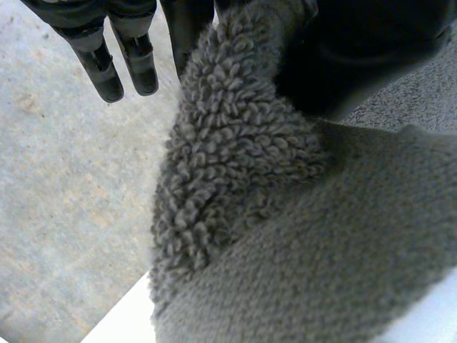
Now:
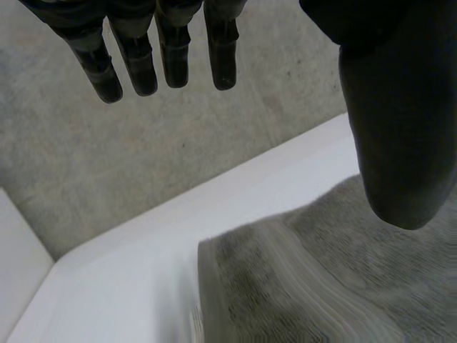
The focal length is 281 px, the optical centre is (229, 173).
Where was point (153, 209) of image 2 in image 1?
[145, 275]
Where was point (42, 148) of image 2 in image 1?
[6, 256]
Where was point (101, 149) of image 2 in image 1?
[71, 234]
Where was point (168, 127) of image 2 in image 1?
[132, 189]
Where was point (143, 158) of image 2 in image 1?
[117, 228]
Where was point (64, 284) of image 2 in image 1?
out of view
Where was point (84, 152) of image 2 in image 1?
[54, 244]
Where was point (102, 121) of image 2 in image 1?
[63, 206]
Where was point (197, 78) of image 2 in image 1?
[145, 132]
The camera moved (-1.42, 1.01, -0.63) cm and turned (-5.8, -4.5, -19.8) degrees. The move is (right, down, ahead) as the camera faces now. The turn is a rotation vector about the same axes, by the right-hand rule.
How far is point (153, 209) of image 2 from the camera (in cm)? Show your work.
In image 1: (145, 275)
Lens distortion: small
Without the rotation = (145, 275) rotated by (5.8, 4.5, 19.8) degrees = (147, 214)
Disparity in x = 147 - 153 = -6 px, too small to triangulate
Depth by eye ≈ 63.5 cm
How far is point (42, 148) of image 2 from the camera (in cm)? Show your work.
In image 1: (6, 256)
Lens distortion: small
Without the rotation = (6, 256) rotated by (5.8, 4.5, 19.8) degrees = (33, 152)
Disparity in x = 33 - 42 = -9 px, too small to triangulate
Depth by eye ≈ 56.0 cm
